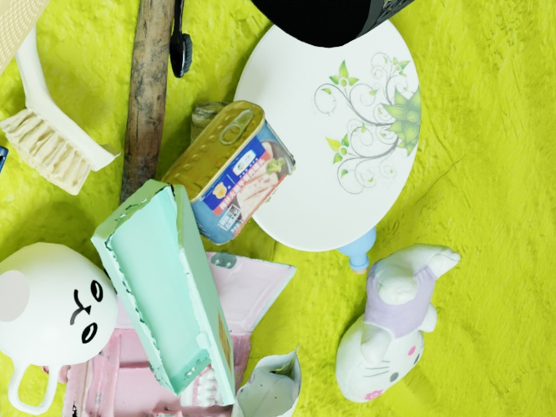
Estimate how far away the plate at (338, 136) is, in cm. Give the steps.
Endpoints: (327, 47), (327, 251)
Physical span ≈ 19.2 cm
Span in the image = 251 - 47 = 204 px
Focal length ≈ 770 px
Distance = focal length * physical span / span in the image = 770 * 19.2 / 204 = 72.5 cm
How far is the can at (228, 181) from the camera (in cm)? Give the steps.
Endpoints: (273, 130), (195, 220)
Physical span ≈ 9.4 cm
Span in the image = sqrt((273 - 195)^2 + (220 - 130)^2) = 119 px
Distance = focal length * physical span / span in the image = 770 * 9.4 / 119 = 60.8 cm
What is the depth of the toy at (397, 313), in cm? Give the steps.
Endpoints: (424, 244), (358, 402)
Physical span ≈ 20.3 cm
Span in the image = sqrt((424 - 358)^2 + (402 - 244)^2) = 171 px
Distance = focal length * physical span / span in the image = 770 * 20.3 / 171 = 91.4 cm
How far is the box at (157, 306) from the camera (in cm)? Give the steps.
Endpoints: (149, 180), (224, 406)
Physical span ≈ 17.7 cm
Span in the image = sqrt((224 - 149)^2 + (406 - 180)^2) = 238 px
Distance = focal length * physical span / span in the image = 770 * 17.7 / 238 = 57.3 cm
